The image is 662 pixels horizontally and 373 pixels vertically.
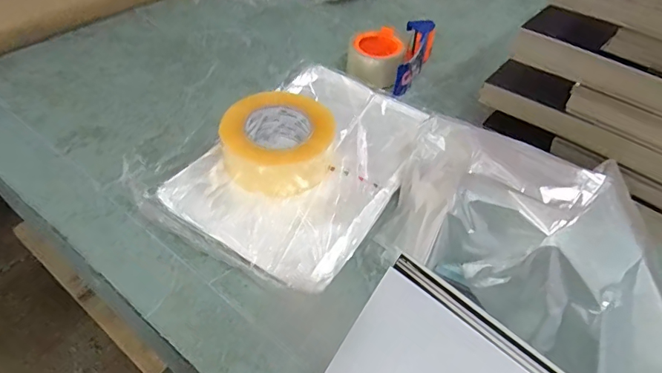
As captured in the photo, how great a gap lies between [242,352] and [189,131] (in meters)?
0.321

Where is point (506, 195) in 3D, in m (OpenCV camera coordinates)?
(0.158, 0.008, 0.411)

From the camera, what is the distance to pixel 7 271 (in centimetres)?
147.6

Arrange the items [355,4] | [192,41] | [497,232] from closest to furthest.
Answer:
[497,232]
[192,41]
[355,4]

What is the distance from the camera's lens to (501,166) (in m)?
0.435

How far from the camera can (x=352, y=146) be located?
1.961 feet

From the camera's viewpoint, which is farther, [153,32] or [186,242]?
[153,32]

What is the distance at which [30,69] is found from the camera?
27.26 inches

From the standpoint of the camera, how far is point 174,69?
2.345 feet

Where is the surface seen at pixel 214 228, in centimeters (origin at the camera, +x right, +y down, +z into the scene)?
(-12.7, 4.6, 49.9)

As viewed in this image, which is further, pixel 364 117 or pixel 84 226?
pixel 364 117

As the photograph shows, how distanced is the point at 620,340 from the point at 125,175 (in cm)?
53.3

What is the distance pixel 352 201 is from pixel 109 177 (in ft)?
0.970

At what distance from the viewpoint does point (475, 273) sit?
421 millimetres

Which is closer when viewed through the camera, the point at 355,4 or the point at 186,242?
the point at 186,242

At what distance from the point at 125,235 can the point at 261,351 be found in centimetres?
20.1

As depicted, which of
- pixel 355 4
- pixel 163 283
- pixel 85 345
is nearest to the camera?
pixel 163 283

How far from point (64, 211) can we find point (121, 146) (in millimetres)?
110

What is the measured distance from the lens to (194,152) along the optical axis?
57.4 centimetres

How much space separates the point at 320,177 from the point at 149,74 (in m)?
0.348

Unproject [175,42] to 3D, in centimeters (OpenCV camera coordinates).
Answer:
(-26.2, -24.2, 77.1)

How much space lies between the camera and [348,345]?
0.319 m

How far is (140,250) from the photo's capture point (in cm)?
48.8
